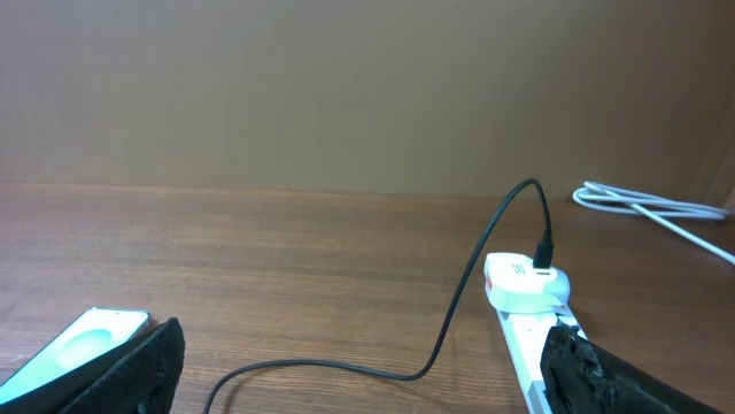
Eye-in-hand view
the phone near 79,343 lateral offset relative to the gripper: Left: 25.0cm
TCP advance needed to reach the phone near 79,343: 17.1cm
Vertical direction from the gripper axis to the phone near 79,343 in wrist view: Down
